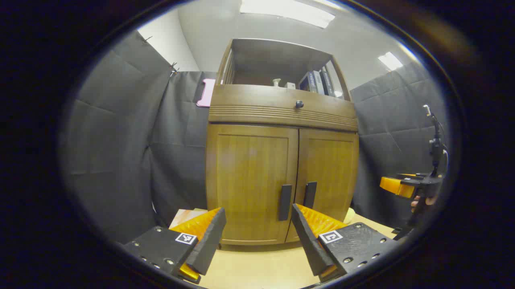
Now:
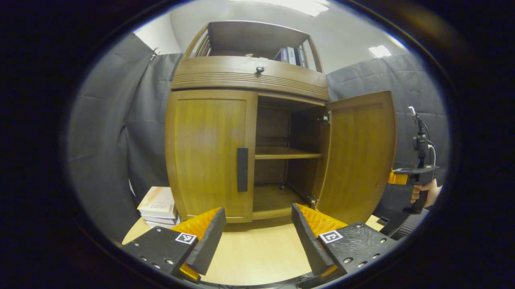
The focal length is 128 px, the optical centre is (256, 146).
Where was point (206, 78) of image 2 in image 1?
[246, 112]
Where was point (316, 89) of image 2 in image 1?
[347, 121]
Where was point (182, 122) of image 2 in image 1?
[224, 158]
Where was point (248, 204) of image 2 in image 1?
[283, 230]
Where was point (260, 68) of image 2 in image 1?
[298, 103]
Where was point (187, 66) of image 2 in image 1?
[223, 96]
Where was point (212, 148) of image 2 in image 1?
[256, 183]
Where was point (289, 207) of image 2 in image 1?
hidden
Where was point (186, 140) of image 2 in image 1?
[230, 175]
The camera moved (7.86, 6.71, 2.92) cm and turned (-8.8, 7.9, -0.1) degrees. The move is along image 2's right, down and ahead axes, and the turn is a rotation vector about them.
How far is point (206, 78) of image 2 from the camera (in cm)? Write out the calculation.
In image 1: (246, 112)
Lens distortion: too large to triangulate
Depth by eye ≈ 33.9 cm
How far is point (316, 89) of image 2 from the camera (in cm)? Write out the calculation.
In image 1: (347, 121)
Lens distortion: too large to triangulate
Depth by eye ≈ 41.2 cm
